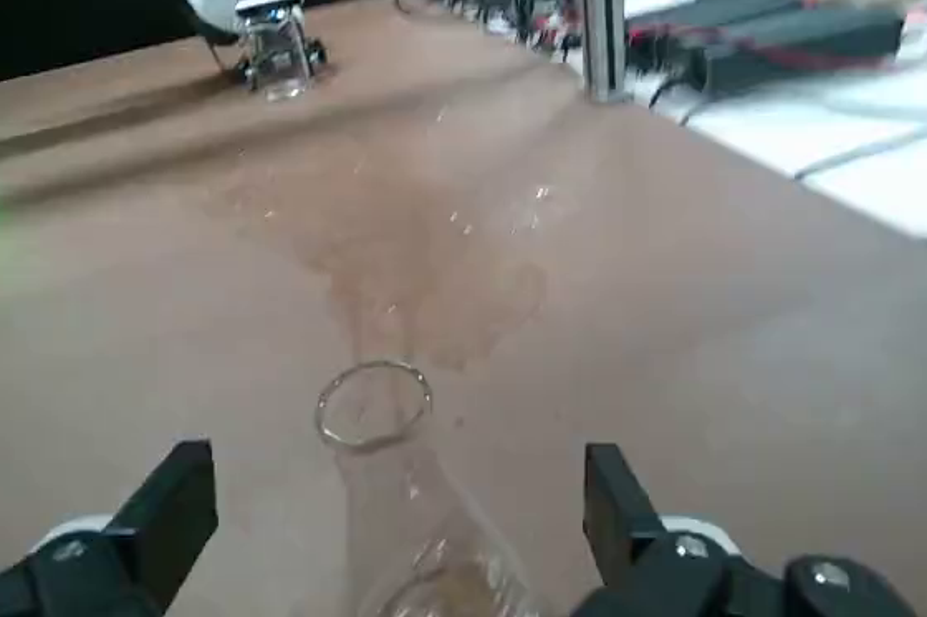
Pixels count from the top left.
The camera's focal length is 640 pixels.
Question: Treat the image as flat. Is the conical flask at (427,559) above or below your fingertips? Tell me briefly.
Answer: The conical flask at (427,559) appears below the fingertips in the image.

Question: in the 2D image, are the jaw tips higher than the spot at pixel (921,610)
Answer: Yes.

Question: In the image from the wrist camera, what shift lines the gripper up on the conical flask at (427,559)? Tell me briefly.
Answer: It needs 3 mm right and 119 mm down.

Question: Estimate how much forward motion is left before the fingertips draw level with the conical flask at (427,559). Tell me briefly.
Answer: The conical flask at (427,559): 131 mm.

